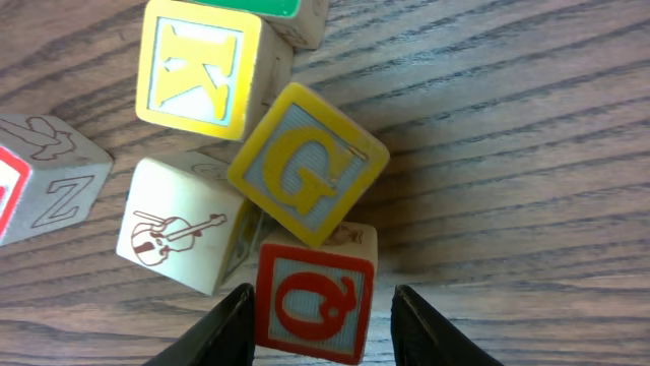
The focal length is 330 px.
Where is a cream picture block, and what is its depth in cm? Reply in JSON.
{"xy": [193, 222], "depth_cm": 8.7}
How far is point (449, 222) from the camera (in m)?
0.107
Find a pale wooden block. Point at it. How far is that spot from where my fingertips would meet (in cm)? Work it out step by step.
Where the fingertips would meet: at (321, 302), depth ≈ 9.5 cm
Pale wooden block: at (55, 166), depth ≈ 9.8 cm
Ahead = object depth - fingertip depth = 9.8 - 9.5 = 0.3 cm
Right of the fingertips ≈ -8.0 cm
Down from the fingertips ≈ -3.9 cm
Distance = √(ahead² + right² + down²) = √(0.3² + (-8.0)² + (-3.9)²) = 8.9 cm
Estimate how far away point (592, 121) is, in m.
0.097
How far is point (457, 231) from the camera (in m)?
0.107
